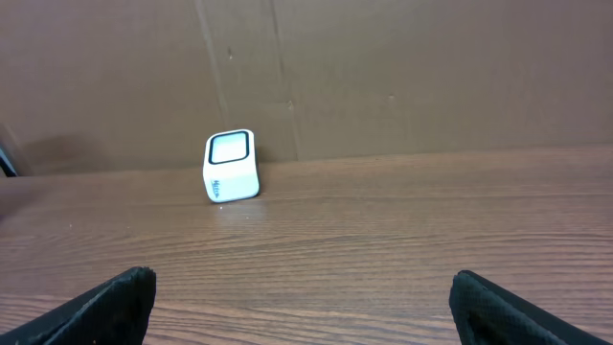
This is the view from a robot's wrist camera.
Find the distance between the spot at pixel [287, 308] and the camera.
=> Around 32 cm
Find the distance between the spot at pixel [541, 157] and the camera.
=> Around 52 cm
Find the distance between the spot at pixel [320, 177] and the camera.
=> Around 57 cm
Find the distance between the spot at pixel [349, 133] and the camera.
=> Around 61 cm
Find the distance between the spot at pixel [400, 294] and the camera.
=> Around 31 cm
Find the distance between the spot at pixel [378, 215] and the camera.
=> Around 44 cm
